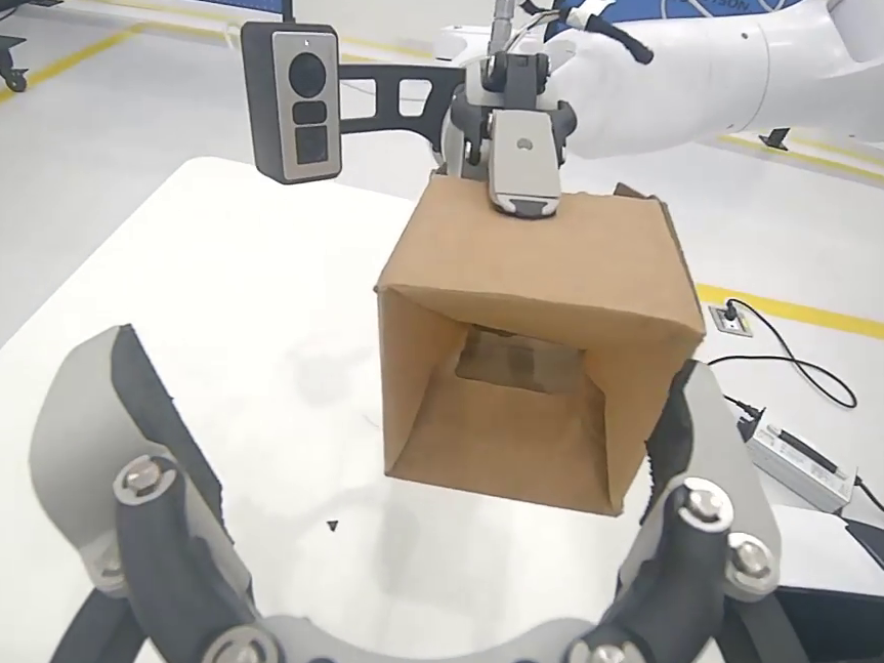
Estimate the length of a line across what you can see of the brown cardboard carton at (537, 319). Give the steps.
Actual size: about 9.5 cm
Endpoints: (509, 497), (555, 215)
Size in pixels = sqrt((555 - 509)^2 + (497 - 215)^2) = 286 px
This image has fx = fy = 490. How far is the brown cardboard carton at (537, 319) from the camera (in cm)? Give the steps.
Depth = focal length * actual size / size in pixels = 490 * 9.5 / 286 = 16.3 cm
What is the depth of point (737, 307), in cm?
168.3
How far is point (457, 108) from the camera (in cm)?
19.4
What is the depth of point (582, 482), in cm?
16.6
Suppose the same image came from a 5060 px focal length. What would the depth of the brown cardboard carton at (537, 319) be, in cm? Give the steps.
Depth = focal length * actual size / size in pixels = 5060 * 9.5 / 286 = 168.1 cm
